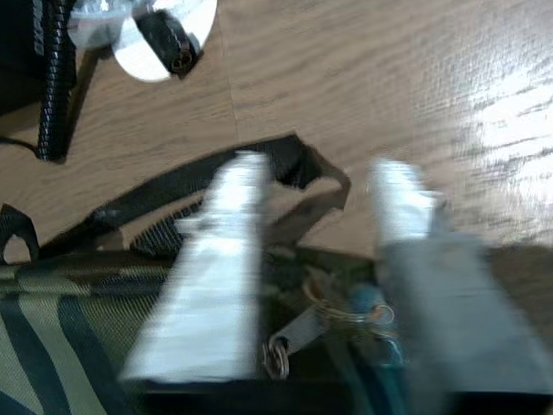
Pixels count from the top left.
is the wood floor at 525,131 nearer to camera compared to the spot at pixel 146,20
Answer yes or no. Yes.
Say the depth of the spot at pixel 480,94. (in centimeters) About 25.9 cm.
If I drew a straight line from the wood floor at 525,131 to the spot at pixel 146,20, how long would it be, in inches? About 11.6 in.
